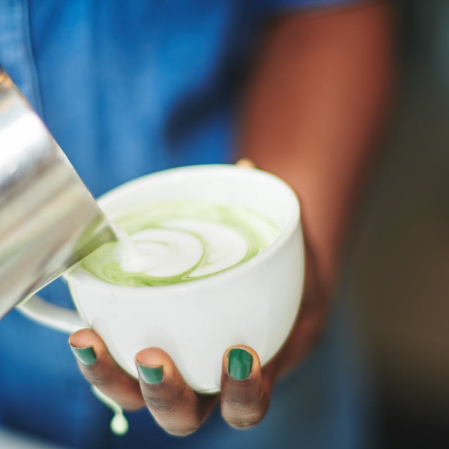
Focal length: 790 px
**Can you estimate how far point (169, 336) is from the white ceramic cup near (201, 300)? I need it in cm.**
approx. 2 cm

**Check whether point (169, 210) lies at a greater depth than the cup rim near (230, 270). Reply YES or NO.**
YES

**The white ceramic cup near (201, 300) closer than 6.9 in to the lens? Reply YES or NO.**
NO

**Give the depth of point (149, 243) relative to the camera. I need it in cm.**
approx. 36 cm

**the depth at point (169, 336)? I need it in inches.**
approx. 12 in

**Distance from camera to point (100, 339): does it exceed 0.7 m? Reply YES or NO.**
NO

